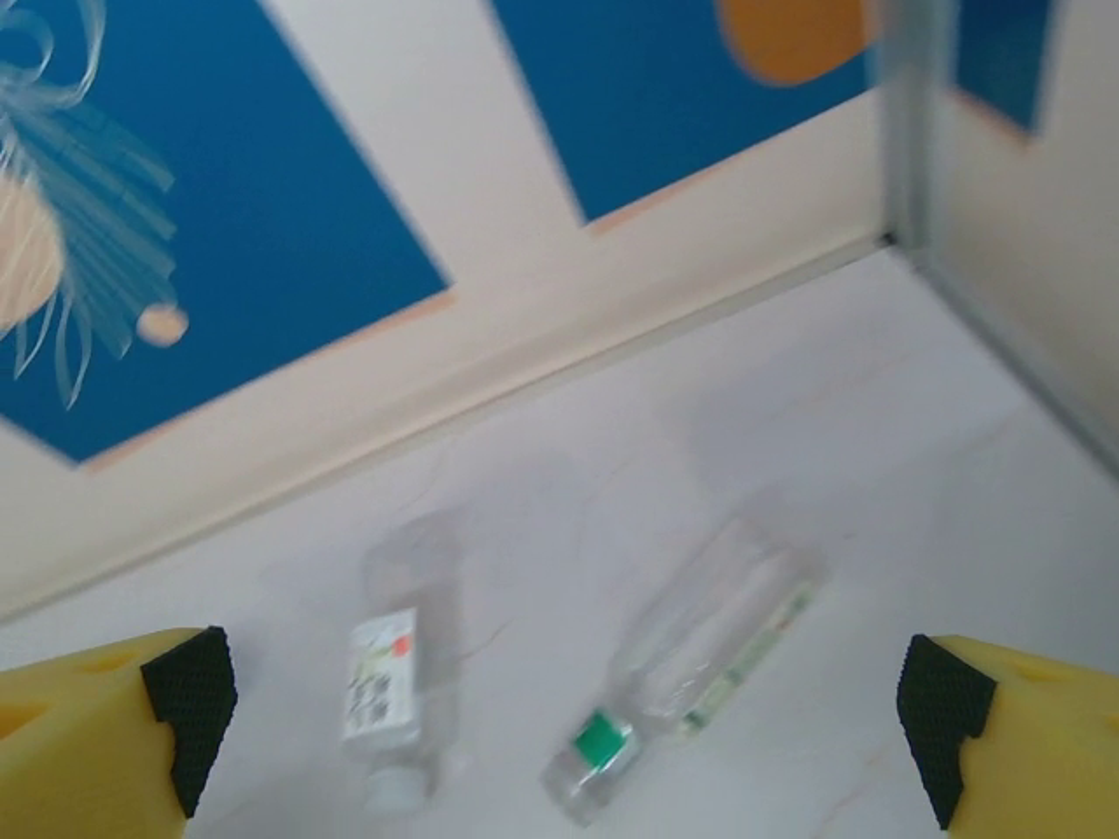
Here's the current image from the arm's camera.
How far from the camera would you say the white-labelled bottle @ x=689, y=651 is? 17.5 in
